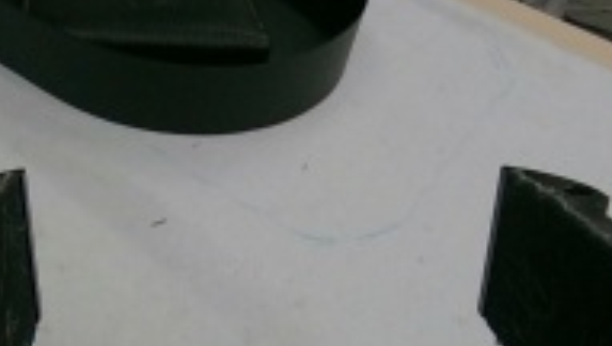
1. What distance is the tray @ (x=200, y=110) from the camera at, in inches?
approx. 9.8 in
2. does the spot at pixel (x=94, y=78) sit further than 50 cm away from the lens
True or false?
false
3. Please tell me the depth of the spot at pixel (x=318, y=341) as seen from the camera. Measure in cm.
approx. 20.0 cm
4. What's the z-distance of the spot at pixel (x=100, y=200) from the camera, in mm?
approx. 222 mm
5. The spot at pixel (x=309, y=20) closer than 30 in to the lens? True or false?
true
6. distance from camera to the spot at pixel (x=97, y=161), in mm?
approx. 235 mm
